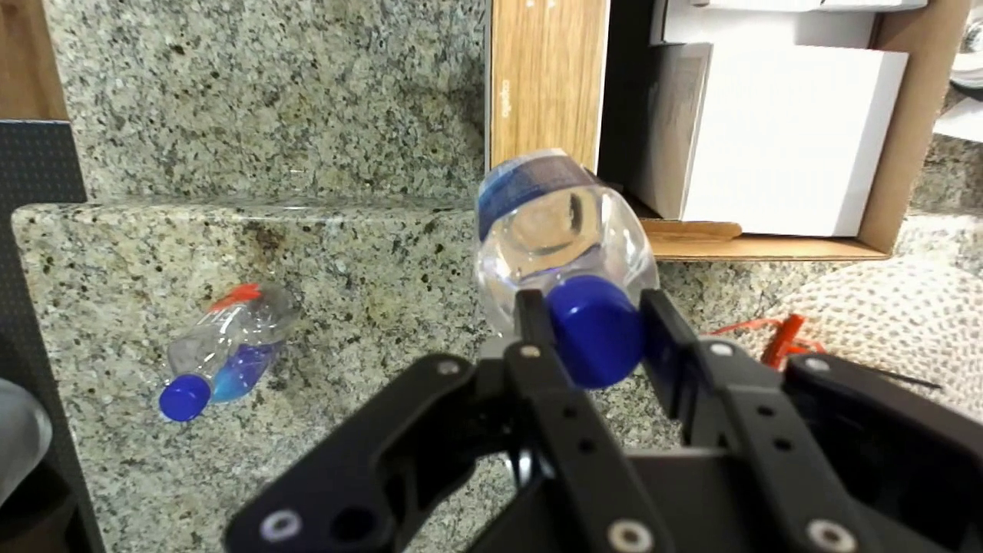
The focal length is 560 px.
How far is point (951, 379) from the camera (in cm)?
61.3
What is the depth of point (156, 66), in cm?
59.9
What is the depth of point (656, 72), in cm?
51.0
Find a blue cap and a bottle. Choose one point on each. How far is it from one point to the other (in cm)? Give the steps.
Blue cap: at (599, 329), depth ≈ 15.8 cm
Bottle: at (561, 235), depth ≈ 19.0 cm
Difference in the image plane ≈ 2.9 cm
Depth difference = 19.0 − 15.8 = 3.2 cm
Distance = √(difference in the image plane² + depth difference²) = √(2.9² + 3.2²) = 4.3 cm
